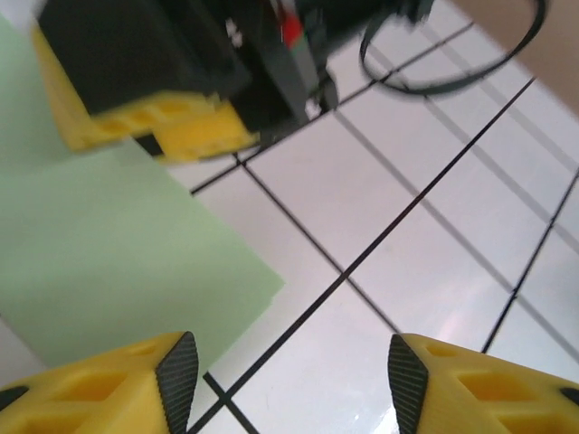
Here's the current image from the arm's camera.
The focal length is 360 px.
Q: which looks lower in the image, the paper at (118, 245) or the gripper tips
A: the gripper tips
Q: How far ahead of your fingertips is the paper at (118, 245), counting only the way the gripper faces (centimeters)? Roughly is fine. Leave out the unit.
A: 10
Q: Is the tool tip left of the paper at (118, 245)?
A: no
